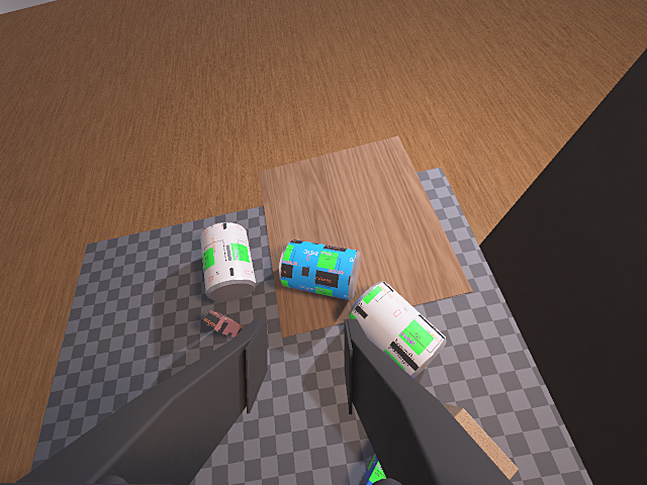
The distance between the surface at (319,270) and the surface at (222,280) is 140mm.
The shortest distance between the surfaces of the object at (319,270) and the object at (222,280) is 42mm.
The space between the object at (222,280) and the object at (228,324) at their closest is 24mm.
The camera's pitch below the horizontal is 63 degrees.
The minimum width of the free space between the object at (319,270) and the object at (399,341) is 14mm.
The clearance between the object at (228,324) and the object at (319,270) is 87mm.
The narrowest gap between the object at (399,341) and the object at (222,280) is 151mm.
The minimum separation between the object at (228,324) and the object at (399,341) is 167mm.
